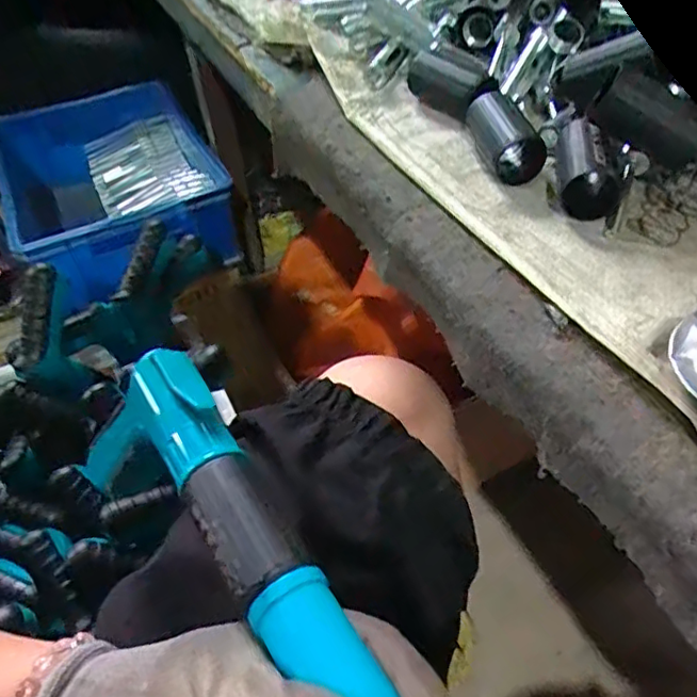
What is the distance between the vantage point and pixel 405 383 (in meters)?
0.43

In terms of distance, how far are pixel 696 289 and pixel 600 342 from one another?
71mm

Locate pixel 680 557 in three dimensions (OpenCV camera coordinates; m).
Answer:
(0.129, 0.081, 0.247)

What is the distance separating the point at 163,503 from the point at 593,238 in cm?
40.9

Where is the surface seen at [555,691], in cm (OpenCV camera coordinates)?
(23.5, 38.9, 72.2)

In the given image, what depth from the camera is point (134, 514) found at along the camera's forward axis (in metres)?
0.55

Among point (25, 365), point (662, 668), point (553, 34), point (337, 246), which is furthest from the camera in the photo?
point (337, 246)

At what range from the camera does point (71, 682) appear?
23.7 centimetres

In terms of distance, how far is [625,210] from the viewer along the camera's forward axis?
0.37 metres

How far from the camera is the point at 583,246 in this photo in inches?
14.08

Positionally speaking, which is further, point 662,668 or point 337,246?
point 337,246

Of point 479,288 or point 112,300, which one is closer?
point 479,288

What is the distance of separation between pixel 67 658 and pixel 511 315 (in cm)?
25.0

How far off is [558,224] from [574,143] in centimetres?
5.4

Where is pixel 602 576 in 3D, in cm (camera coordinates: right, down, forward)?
(29.4, 26.3, 73.5)

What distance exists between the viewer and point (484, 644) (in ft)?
2.42

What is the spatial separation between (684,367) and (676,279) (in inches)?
3.37

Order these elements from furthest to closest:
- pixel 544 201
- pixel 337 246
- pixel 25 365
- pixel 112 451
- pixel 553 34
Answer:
1. pixel 337 246
2. pixel 25 365
3. pixel 553 34
4. pixel 544 201
5. pixel 112 451

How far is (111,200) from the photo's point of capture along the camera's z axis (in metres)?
0.95

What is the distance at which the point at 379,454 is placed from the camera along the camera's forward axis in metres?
0.39

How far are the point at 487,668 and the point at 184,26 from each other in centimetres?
81.1

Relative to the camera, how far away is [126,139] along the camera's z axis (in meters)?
0.98

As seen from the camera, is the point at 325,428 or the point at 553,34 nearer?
the point at 325,428
